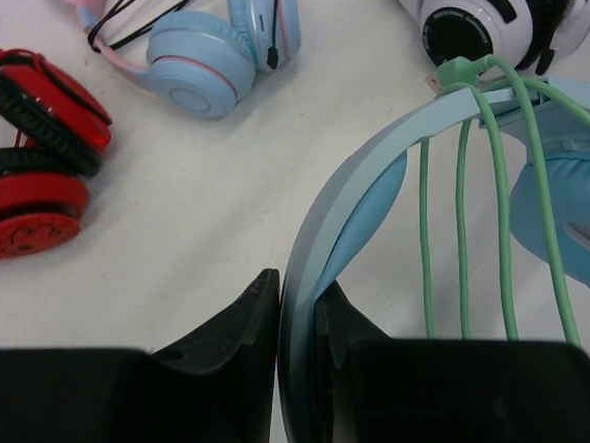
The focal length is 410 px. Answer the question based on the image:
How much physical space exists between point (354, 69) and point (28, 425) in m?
0.391

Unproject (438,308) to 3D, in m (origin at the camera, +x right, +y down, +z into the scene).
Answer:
(0.122, 0.074, 0.336)

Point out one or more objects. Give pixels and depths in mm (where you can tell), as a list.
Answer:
- wide headband (377,152): 119 mm
- thin mint-green cable (502,219)

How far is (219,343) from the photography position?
0.082 meters

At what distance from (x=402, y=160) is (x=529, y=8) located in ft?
0.858

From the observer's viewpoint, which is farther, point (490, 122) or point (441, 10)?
point (441, 10)

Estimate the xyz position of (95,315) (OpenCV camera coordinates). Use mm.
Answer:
(-160, 75, 327)

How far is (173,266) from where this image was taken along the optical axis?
0.337m

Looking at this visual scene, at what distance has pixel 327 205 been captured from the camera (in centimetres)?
11.9

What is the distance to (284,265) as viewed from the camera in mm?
340

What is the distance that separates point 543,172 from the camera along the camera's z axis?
0.144 meters

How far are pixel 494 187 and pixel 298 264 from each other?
12.01 inches

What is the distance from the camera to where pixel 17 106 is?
275 mm

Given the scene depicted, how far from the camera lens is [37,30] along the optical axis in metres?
0.378

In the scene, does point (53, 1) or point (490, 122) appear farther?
point (53, 1)

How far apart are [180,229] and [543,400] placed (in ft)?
1.099

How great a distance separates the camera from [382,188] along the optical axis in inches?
4.83
